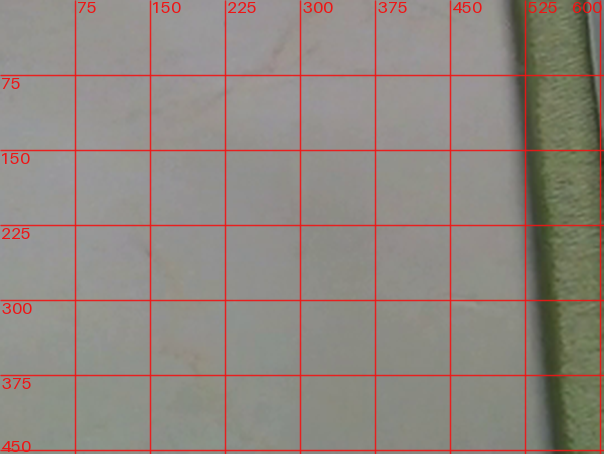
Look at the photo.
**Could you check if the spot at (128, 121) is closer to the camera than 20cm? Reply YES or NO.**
YES

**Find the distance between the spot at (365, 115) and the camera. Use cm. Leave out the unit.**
10.4

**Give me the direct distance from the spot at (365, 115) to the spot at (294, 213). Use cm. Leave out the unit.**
1.4

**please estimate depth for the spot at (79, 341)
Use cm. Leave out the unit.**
10.3

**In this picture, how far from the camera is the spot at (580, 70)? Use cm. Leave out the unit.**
10.5

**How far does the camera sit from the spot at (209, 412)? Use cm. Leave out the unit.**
10.4

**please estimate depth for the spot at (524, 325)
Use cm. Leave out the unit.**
10.6

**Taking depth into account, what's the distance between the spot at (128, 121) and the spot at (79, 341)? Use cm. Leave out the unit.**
2.6

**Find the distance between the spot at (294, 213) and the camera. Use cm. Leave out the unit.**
10.4

